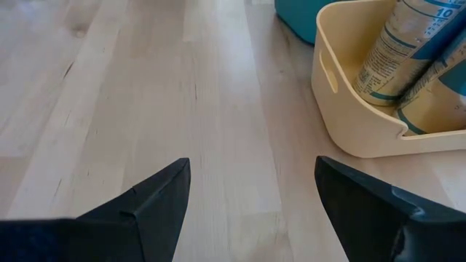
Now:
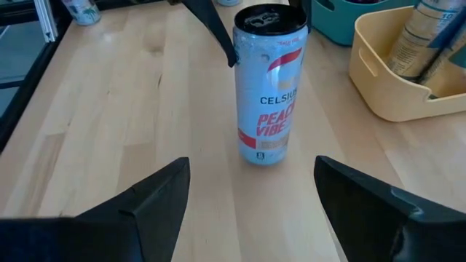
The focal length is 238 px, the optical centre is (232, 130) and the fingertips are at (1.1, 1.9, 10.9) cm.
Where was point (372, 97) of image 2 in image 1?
[331, 120]
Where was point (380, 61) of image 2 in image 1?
[340, 73]
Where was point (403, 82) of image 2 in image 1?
[370, 110]
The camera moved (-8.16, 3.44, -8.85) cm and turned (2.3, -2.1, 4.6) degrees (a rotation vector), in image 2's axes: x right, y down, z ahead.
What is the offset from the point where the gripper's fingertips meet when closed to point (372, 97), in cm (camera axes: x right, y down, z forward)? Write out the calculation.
Same point in image 1: (331, 120)
Lens distortion: small
Corrected for the turn = (331, 120) rotated by (-2.3, 2.1, -4.6) degrees = (340, 121)
Shift in x = 340 - 372 = -32 px
Pixels from centre = 340 - 232 = 108 px
Depth = (focal length * move right - pixels from centre * move ahead) / shift = (238 * (-8.16) - 108 * (-8.85)) / (-32) = (-1942.08 - (-955.8)) / (-32) = -986.28 / (-32) = 30.8 cm
Right of the camera: about 18.3 cm
Down from the camera: about -4.2 cm
From the fingertips = (right, down, depth) - fingertips = (18.3, -4.2, 30.8) - (1.1, 1.9, 10.9) = (17.2, -6.1, 19.9) cm
Would the fingertips close on that exact spot? no
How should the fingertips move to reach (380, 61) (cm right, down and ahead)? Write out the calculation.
Same point in image 1: (340, 73)
Lens distortion: small
Corrected for the turn = (340, 73) rotated by (-2.3, 2.1, -4.6) degrees = (345, 73)
Shift in x = 345 - 380 = -35 px
Pixels from centre = 345 - 232 = 113 px
Depth = (focal length * move right - pixels from centre * move ahead) / shift = (238 * (-8.16) - 113 * (-8.85)) / (-35) = (-1942.08 - (-1000.05)) / (-35) = -942.03 / (-35) = 26.9 cm
Right of the camera: about 16.9 cm
Down from the camera: about -7.9 cm
From the fingertips = (right, down, depth) - fingertips = (16.9, -7.9, 26.9) - (1.1, 1.9, 10.9) = (15.8, -9.8, 16.0) cm
Would the fingertips close on that exact spot? no
